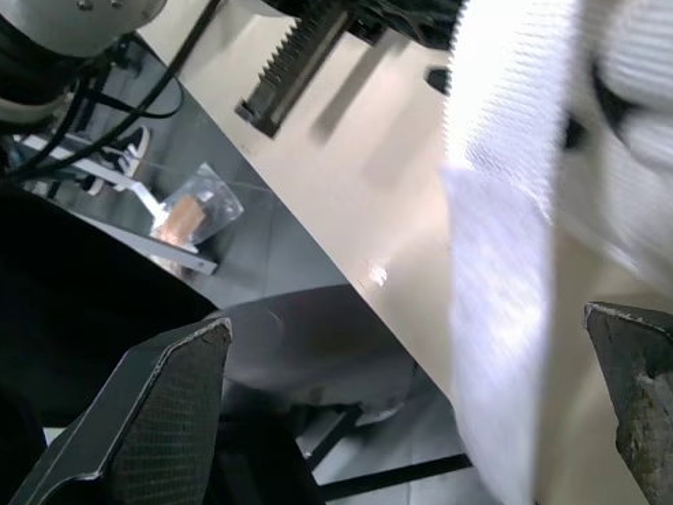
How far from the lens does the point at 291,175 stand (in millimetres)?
217

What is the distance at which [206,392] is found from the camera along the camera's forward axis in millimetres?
91

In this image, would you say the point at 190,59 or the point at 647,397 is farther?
the point at 190,59

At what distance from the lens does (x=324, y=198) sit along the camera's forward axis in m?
0.200

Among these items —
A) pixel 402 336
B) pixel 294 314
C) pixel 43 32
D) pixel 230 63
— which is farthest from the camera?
pixel 294 314

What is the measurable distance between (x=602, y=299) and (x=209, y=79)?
0.246 metres

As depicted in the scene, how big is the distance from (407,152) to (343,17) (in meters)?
0.046

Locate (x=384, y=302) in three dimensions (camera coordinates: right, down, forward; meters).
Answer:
(0.015, 0.016, 0.165)

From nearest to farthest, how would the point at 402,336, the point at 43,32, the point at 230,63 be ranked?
the point at 402,336, the point at 43,32, the point at 230,63

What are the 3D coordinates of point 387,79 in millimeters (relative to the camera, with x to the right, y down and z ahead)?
(19, -62, 194)

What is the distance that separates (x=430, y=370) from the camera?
141 millimetres

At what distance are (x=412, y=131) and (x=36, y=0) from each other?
0.143 m

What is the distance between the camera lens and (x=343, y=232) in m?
0.187

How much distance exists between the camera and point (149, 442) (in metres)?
0.068

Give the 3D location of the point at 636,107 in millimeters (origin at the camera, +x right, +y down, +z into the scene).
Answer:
(38, -19, 65)

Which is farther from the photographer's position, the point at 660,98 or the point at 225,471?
the point at 225,471

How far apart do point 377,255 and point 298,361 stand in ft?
0.699

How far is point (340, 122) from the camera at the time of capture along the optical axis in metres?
0.208

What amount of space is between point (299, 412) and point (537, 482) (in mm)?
285

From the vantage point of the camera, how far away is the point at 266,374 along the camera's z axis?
360 millimetres

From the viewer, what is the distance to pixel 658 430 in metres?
0.072

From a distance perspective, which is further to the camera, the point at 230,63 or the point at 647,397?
the point at 230,63
